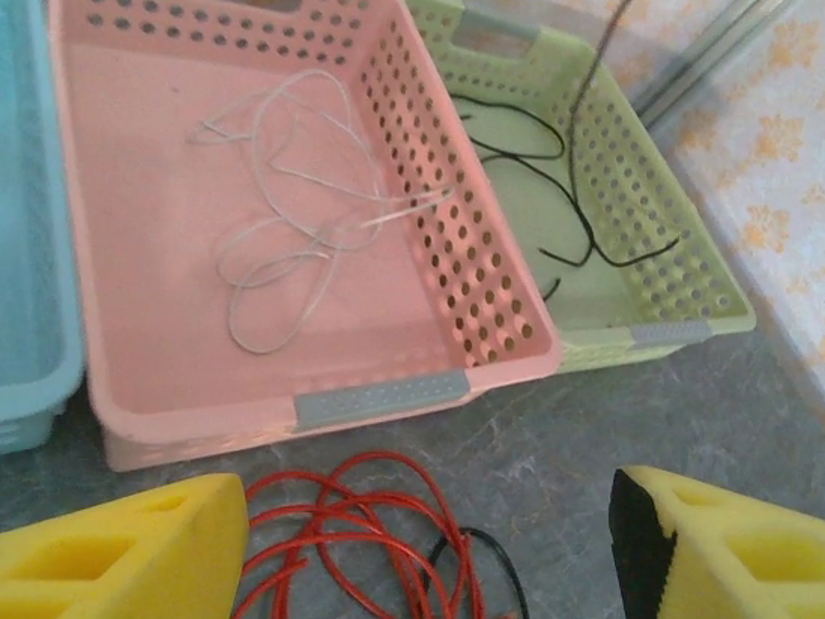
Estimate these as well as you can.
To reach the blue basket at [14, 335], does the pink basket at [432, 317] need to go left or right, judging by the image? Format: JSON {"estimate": "left"}
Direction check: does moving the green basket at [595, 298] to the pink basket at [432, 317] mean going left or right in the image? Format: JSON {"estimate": "left"}
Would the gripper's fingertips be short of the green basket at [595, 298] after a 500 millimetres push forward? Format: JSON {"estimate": false}
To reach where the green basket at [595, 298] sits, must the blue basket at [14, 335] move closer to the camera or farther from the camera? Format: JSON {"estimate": "farther"}
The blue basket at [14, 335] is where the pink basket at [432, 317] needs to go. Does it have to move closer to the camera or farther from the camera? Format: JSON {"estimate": "closer"}
